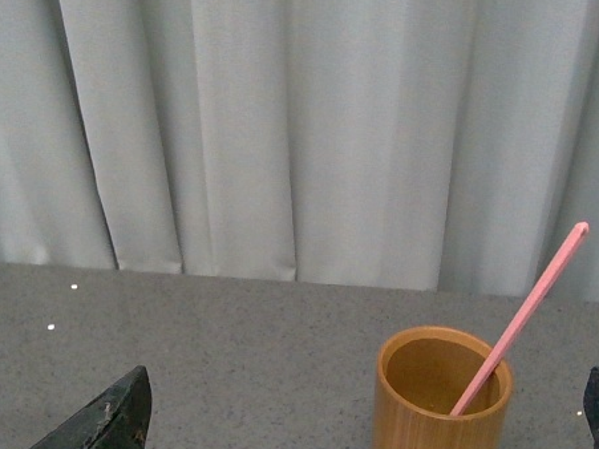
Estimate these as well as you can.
[request] Range to the chopstick located at (522, 319)? [cm] Digits only.
[reply] 30.6
[request] In the actual world, point (407, 75) is how far from the chopstick located at (522, 319)? [cm] Digits only.
[reply] 28.1
[request] Estimate the distance between the camera and point (407, 75). [cm] Digits only.
[reply] 50.4
